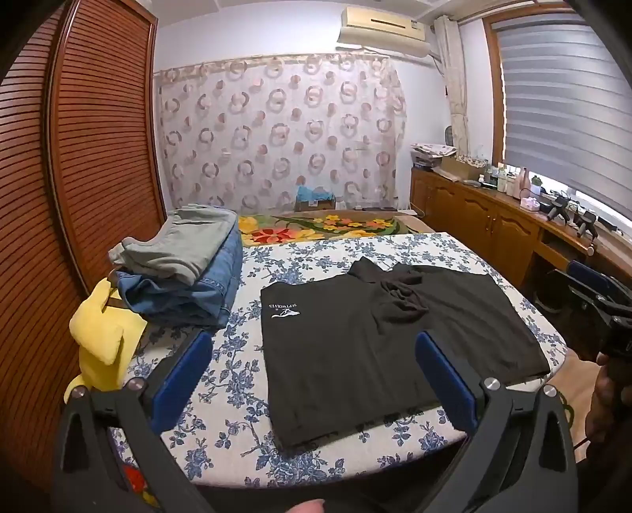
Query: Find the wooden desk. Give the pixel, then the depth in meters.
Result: (494, 221), 1.24 m
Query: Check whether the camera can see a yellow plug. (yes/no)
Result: no
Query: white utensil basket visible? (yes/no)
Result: no
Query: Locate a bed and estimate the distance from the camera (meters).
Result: (237, 395), 0.23 m
